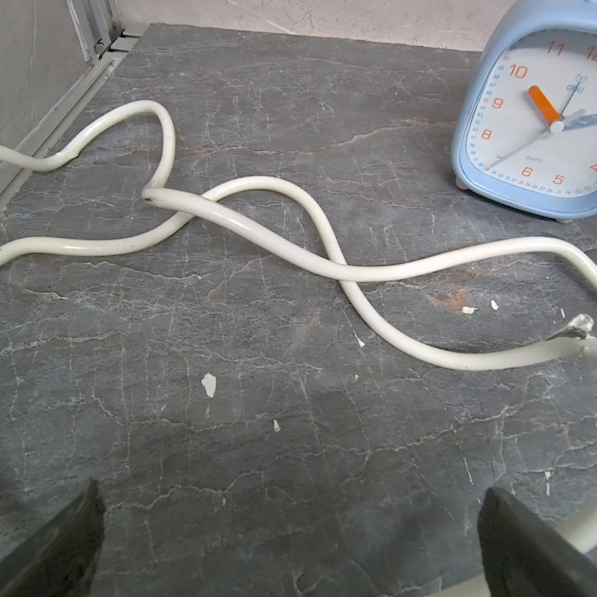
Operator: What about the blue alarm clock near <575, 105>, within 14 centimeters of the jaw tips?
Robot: no
